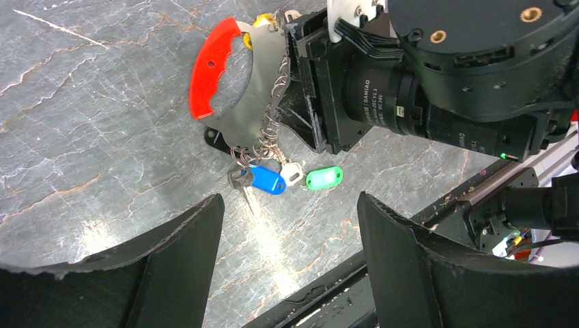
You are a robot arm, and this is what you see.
[request] Viewed from the camera, which direction does the red grip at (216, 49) move if it trades places with the green tag at (322, 179): right or left?
A: left
B: right
[reply] B
[request] Suppose the red grip leans over sideways onto the green tag at (322, 179). Which side of the red grip should be propped, left or right, camera's view?
A: right
B: left
[reply] A
